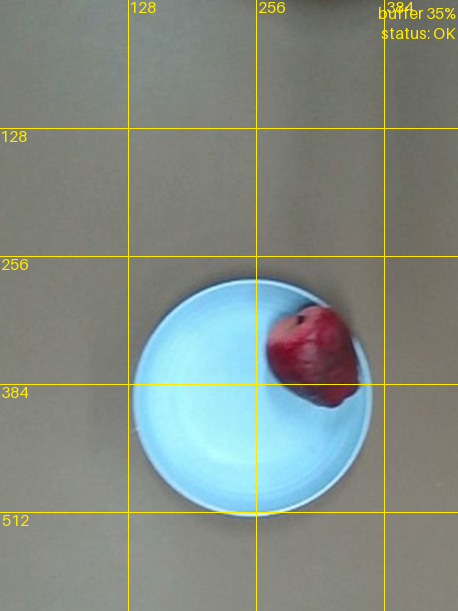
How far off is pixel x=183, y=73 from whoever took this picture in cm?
63.7 cm
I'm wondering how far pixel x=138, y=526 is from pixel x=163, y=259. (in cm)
23.0 cm
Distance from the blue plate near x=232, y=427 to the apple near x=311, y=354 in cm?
10.8 cm
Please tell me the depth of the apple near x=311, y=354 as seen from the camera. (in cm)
55.2 cm
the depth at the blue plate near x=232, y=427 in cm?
61.0 cm
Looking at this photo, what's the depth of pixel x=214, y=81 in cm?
63.8 cm
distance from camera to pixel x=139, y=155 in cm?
62.9 cm
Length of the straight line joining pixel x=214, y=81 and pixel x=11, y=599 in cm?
47.4 cm
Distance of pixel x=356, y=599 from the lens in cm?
60.9 cm
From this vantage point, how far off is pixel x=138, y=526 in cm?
60.3 cm
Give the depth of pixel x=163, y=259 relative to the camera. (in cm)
62.3 cm
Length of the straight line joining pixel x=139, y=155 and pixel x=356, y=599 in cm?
43.5 cm
